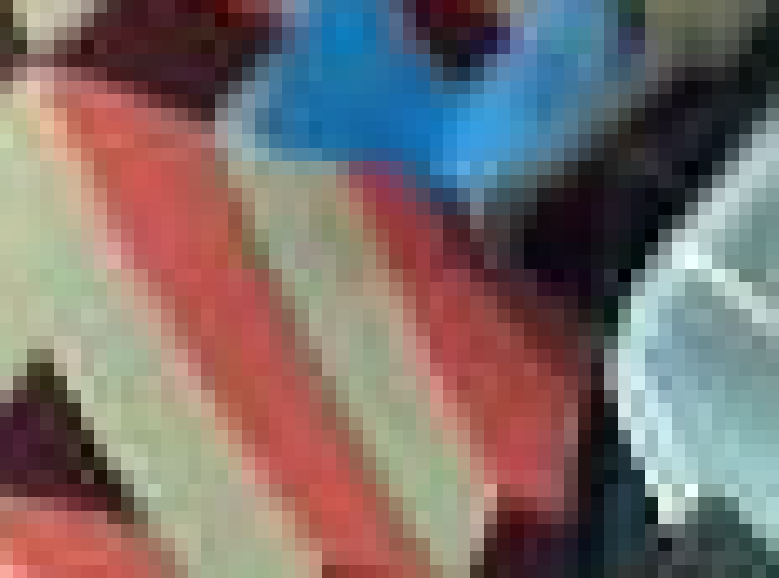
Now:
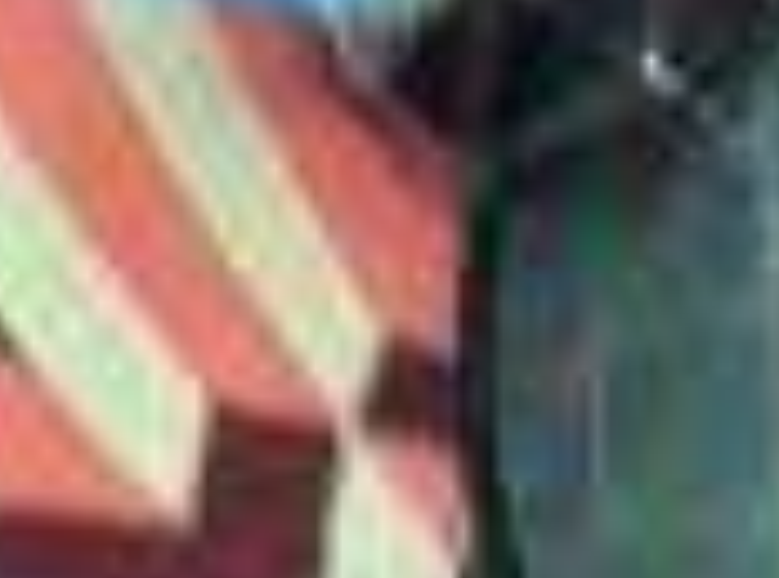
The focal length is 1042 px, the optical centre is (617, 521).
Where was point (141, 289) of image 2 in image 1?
[265, 455]
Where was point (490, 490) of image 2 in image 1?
out of view
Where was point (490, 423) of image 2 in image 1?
out of view
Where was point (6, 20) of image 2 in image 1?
[149, 175]
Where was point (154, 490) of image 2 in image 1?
out of view
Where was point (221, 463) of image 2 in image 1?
out of view
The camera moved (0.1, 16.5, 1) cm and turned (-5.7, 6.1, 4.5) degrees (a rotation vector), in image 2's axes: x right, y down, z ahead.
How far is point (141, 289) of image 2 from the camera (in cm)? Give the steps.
Match in image 1: (265, 455)
Lens distortion: too large to triangulate
Estimated depth ≈ 163.5 cm
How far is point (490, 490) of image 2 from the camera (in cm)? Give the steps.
Match in image 1: out of view, so can't triangulate
Estimated depth ≈ 216.6 cm
